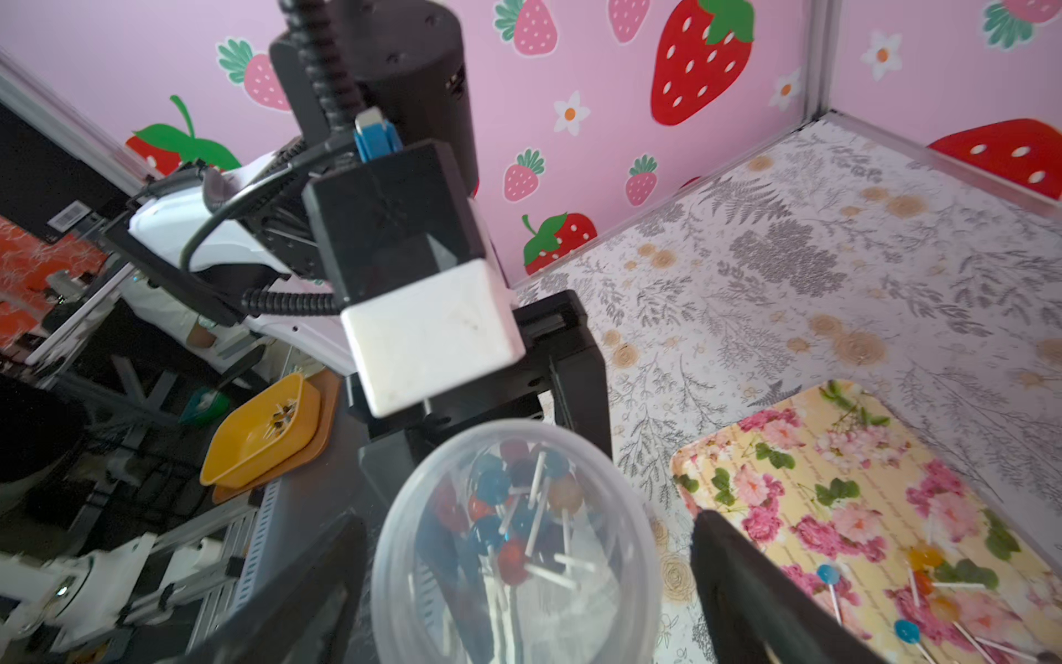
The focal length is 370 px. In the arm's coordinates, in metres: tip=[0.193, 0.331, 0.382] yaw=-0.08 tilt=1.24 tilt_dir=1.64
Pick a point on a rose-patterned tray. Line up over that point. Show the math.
Rose-patterned tray: at (820, 476)
Spot straight below the gripper: (682, 652)
Offset right in the picture: about 0.168 m
Offset up in the picture: about 0.125 m
Picture right, in the arm's axes = (cos(yaw), sin(yaw)) = (cos(-0.08), sin(-0.08)) = (0.997, -0.080)
Picture up, in the arm's axes = (-sin(yaw), cos(yaw)) = (0.080, 0.997)
Move = offset right * picture right + offset up * picture up = 0.168 * (0.997, -0.080) + 0.125 * (0.080, 0.997) = (0.177, 0.111) m
New position = tip + move = (0.193, 0.331) + (0.177, 0.111) = (0.370, 0.442) m
Length of the move = sqrt(0.177^2 + 0.111^2) = 0.209 m
Lined up before the move (within 0.02 m)? 0.209 >= 0.02, so no
